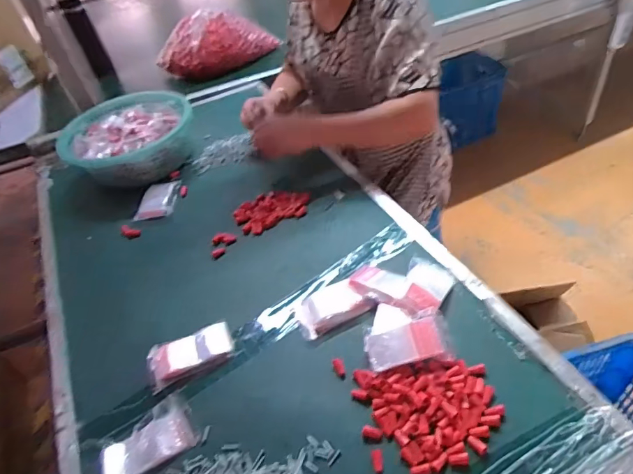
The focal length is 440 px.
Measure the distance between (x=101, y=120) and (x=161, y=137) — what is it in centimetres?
17.3

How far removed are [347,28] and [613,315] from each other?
136.0 cm

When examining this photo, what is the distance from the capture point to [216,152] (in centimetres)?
102.0

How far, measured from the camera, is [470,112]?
2.223 meters

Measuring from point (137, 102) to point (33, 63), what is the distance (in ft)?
2.225

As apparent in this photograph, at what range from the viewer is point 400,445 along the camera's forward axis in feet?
1.683

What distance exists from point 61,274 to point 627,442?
88.2 centimetres

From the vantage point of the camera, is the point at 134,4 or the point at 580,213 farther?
the point at 134,4

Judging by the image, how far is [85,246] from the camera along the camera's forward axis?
2.765 feet

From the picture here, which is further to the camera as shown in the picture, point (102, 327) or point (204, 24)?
point (204, 24)

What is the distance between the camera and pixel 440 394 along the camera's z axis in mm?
535

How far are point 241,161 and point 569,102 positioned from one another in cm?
180.7

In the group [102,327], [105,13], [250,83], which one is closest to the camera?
[102,327]

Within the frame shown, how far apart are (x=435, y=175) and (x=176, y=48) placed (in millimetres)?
876

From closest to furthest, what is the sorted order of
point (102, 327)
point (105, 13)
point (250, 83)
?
point (102, 327), point (250, 83), point (105, 13)

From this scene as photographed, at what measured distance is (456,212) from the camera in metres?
1.697

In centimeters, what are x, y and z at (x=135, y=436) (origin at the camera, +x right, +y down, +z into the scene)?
(-22.4, 25.0, 57.5)

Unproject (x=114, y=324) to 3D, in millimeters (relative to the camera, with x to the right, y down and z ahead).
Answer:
(-347, 152, 802)

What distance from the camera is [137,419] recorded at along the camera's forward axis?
59.1 cm

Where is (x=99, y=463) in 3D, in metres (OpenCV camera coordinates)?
(-0.258, 0.273, 0.558)

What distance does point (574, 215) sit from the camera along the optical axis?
1.738 m

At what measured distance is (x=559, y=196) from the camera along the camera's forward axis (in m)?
1.810
